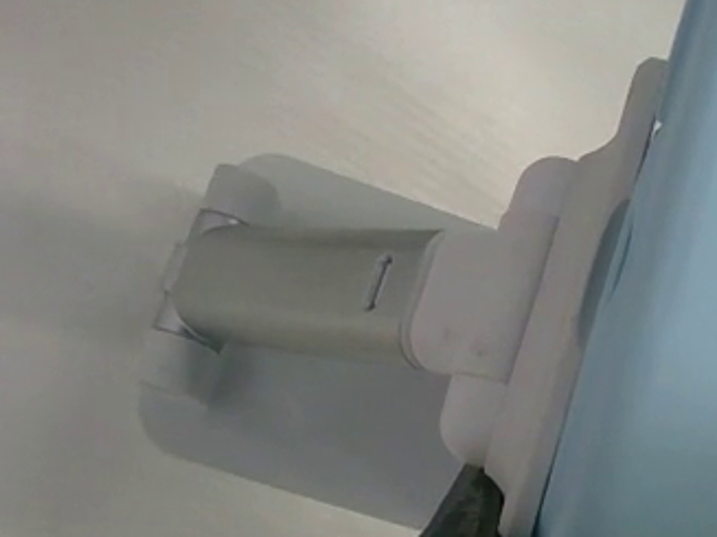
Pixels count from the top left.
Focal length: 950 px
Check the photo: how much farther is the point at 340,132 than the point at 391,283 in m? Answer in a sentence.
From the viewpoint, the point at 340,132 is farther than the point at 391,283 by approximately 0.100 m.

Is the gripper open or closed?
It can't be told from this photo, because too little of the gripper is visible.

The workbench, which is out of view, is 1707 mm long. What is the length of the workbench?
The workbench is 1707 mm long.

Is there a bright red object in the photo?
No, there isn't.

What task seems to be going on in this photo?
A hinged stand-like object on a pale surface seems to be being handled or approached by a gripper.

